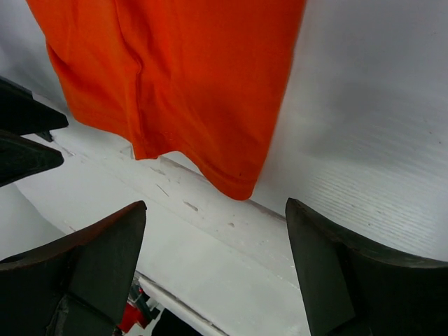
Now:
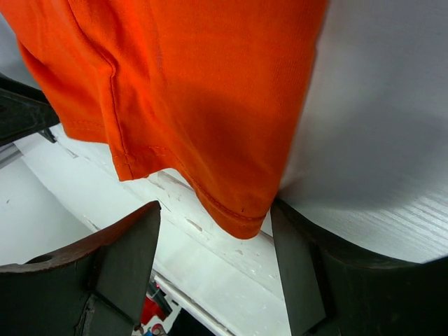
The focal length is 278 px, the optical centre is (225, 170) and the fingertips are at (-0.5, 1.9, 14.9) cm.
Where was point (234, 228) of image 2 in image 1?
[233, 191]
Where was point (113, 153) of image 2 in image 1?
[133, 136]
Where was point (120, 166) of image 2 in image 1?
[137, 147]
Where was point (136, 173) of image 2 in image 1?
[149, 153]
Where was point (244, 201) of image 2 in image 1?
[241, 167]
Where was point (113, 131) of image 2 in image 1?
[134, 117]
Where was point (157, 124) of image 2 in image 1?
[170, 113]
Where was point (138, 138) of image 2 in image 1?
[152, 125]
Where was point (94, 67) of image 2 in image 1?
[123, 66]
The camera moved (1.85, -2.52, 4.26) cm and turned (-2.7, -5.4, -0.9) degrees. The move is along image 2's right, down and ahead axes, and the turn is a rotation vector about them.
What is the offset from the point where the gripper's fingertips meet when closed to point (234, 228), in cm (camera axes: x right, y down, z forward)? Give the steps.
Match in image 1: (233, 191)
Lens distortion: small
Without the rotation = (233, 191) rotated by (2.7, 5.4, 0.9) degrees = (259, 178)
Disparity in y = 178 - 228 = -50 px
Pixels from centre = 178 - 170 = 8 px
Depth = (focal length * move down - pixels from centre * move ahead) / disparity = (278 * (-2.52) - 8 * 4.26) / (-50) = (-700.56 - 34.08) / (-50) = -734.64 / (-50) = 14.7 cm
Right of the camera = (x - centre x) * depth / focal length = (234 - 225) * 14.7 / 278 = 0.5 cm
Down from the camera = (y - centre y) * depth / focal length = (228 - 170) * 14.7 / 278 = 3.1 cm
From the fingertips = (right, down, depth) - fingertips = (0.5, 3.1, 14.7) - (-0.5, 1.9, 14.9) = (1.0, 1.2, -0.2) cm
Between the fingers? yes
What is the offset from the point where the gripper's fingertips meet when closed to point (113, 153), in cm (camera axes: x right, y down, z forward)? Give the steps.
Match in image 1: (133, 136)
Lens distortion: small
Without the rotation = (133, 136) rotated by (2.7, 5.4, 0.9) degrees = (161, 122)
Disparity in x = 161 - 113 = 48 px
Pixels from centre = 161 - 225 = -64 px
Depth = (focal length * move right - pixels from centre * move ahead) / disparity = (278 * 1.85 - (-64) * 4.26) / 48 = (514.3 - (-272.64)) / 48 = 786.94 / 48 = 16.4 cm
Right of the camera = (x - centre x) * depth / focal length = (113 - 225) * 16.4 / 278 = -6.6 cm
Down from the camera = (y - centre y) * depth / focal length = (153 - 170) * 16.4 / 278 = -1.0 cm
From the fingertips = (right, down, depth) - fingertips = (-6.6, -1.0, 16.4) - (-0.5, 1.9, 14.9) = (-6.1, -2.9, 1.5) cm
Between the fingers? no
